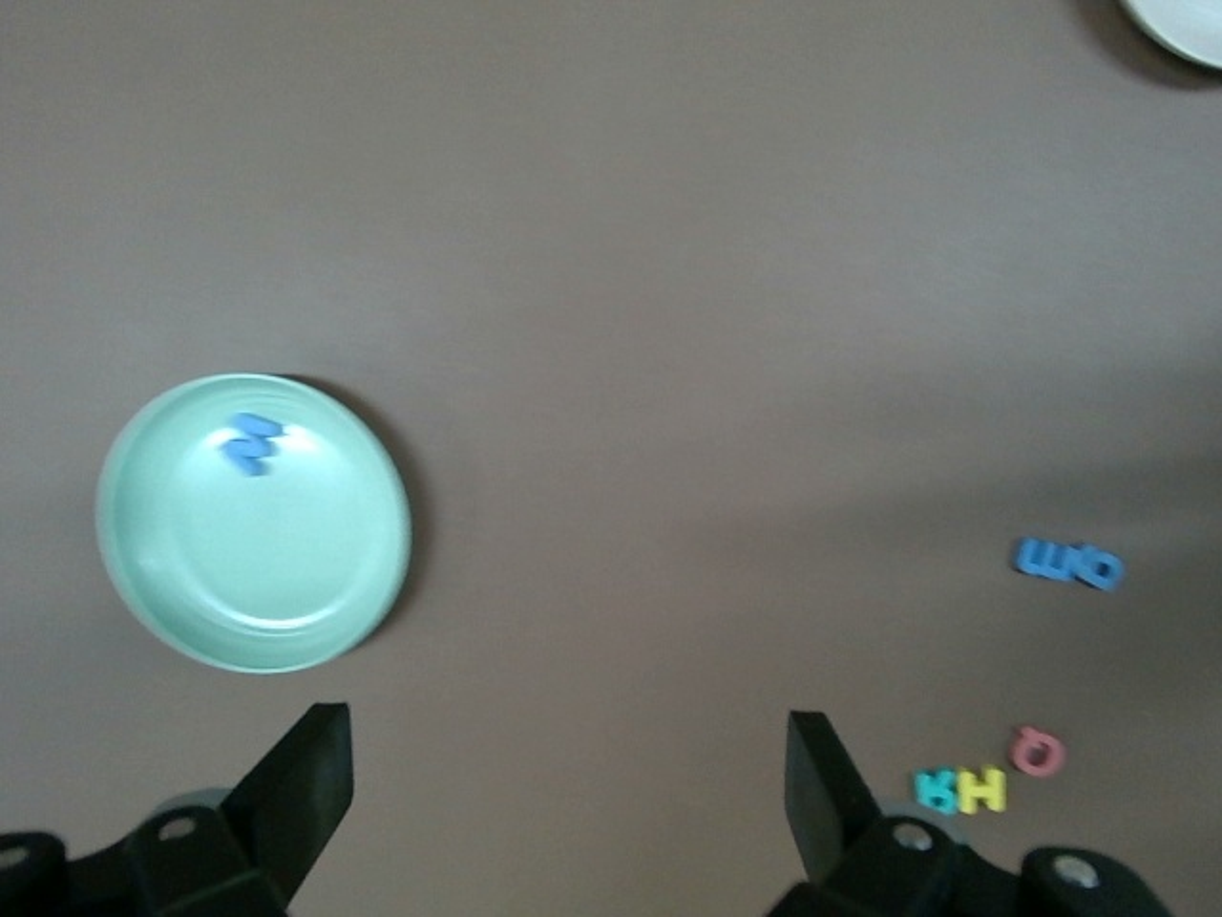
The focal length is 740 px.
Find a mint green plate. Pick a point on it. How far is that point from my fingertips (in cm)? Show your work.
Where the fingertips would meet: at (570, 746), depth ≈ 16.4 cm
Mint green plate: at (256, 539), depth ≈ 49.9 cm
Ahead = object depth - fingertip depth = 49.9 - 16.4 = 33.5 cm
Right of the fingertips ≈ -23.3 cm
Down from the fingertips ≈ -1.2 cm
Total distance = √(ahead² + right² + down²) = √(33.5² + (-23.3)² + (-1.2)²) = 40.8 cm
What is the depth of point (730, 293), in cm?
48.1
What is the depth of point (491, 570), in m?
0.506
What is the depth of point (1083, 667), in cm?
51.5
